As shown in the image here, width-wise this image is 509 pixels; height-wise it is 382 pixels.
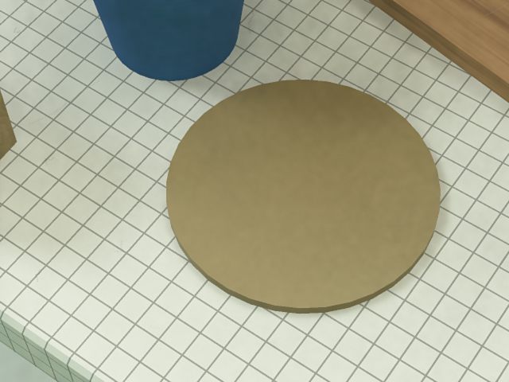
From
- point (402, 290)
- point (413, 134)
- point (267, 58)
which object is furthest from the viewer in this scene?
point (267, 58)

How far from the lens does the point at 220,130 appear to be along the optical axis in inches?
16.14

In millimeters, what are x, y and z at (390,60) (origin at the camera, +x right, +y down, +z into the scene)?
(53, -51, 433)

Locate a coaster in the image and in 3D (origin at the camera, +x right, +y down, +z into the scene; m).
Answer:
[303, 196], at (0.017, 0.002, 0.393)

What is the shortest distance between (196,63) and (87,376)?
5.02 inches

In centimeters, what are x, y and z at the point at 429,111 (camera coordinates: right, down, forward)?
(6.6, -3.0, 41.9)

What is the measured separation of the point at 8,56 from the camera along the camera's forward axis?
1.431ft

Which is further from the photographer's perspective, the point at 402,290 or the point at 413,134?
the point at 413,134

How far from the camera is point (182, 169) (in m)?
0.400

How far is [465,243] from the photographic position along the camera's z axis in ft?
1.268

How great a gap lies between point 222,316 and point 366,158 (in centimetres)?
8.0

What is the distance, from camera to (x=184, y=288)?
0.378 metres

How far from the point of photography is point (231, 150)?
405 millimetres

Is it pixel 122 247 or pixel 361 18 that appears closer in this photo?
pixel 122 247

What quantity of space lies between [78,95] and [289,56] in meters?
0.083

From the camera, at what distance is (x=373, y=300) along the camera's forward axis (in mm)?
375

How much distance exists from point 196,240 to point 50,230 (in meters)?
0.053

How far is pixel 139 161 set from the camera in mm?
407
